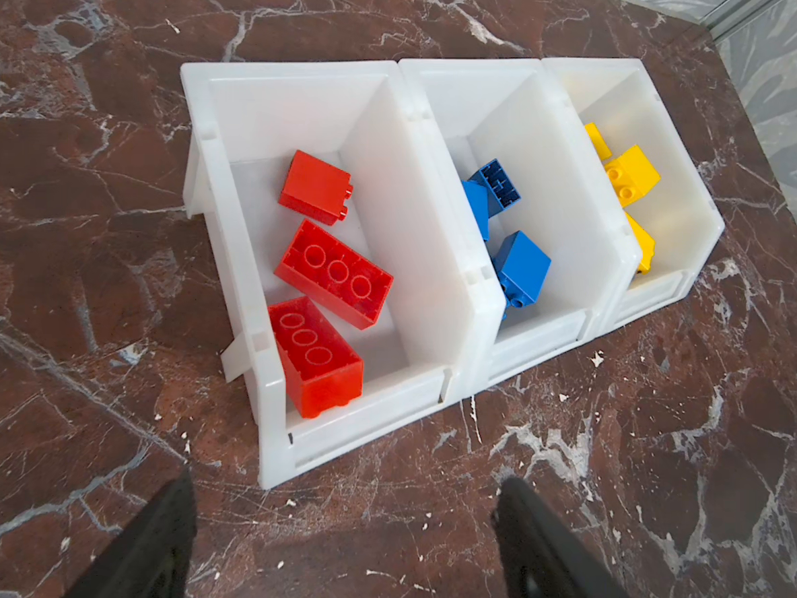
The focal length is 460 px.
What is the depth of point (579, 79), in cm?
34.3
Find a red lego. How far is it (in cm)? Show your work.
Position in the image: (323, 269)
Edge pixels: (289, 246), (382, 307)
Apparent size = √((382 − 289)² + (307 − 246)²) = 111 px
Real size ≈ 6.5 cm
Depth = focal length × real size ÷ apparent size = 460 × 6.5 ÷ 111 = 26.9 cm
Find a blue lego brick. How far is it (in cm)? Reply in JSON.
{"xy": [489, 176], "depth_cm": 32.7}
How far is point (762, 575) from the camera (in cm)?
34.6
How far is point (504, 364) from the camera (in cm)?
27.2
